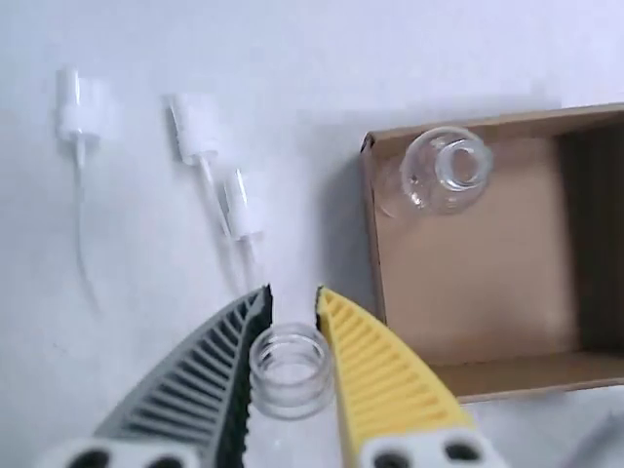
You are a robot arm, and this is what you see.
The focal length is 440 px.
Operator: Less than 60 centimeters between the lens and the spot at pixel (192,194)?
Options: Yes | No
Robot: Yes
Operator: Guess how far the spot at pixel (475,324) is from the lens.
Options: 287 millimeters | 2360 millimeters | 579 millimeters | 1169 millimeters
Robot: 287 millimeters
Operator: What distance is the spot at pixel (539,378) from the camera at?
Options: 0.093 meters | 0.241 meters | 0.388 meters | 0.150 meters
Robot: 0.241 meters
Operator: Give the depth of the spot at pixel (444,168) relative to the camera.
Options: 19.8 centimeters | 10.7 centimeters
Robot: 19.8 centimeters
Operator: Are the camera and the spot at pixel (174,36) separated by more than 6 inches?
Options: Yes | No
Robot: Yes
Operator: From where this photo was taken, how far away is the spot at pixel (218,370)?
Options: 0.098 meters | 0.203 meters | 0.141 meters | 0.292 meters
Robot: 0.098 meters
